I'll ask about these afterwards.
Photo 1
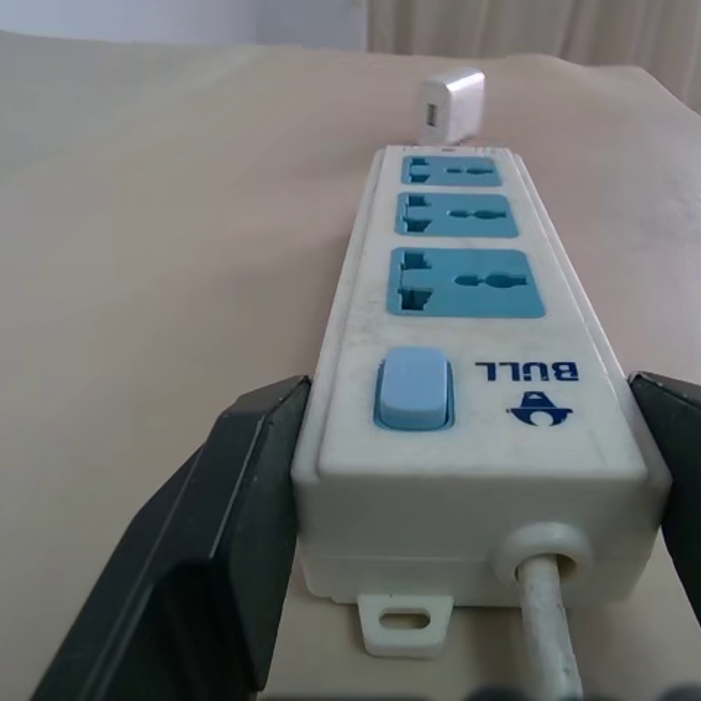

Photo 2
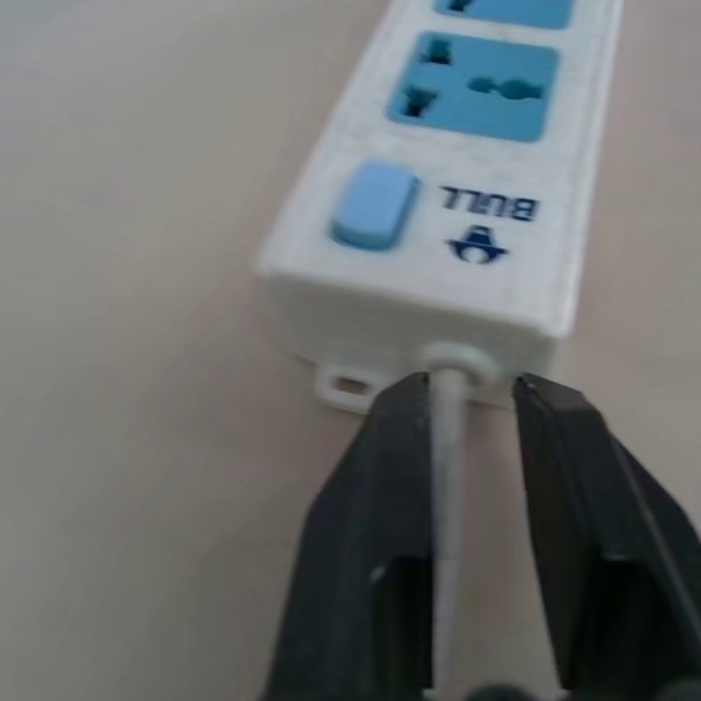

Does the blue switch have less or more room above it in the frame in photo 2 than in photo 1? Less
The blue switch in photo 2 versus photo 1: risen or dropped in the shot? Risen
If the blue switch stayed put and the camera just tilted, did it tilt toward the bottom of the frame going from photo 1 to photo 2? Yes
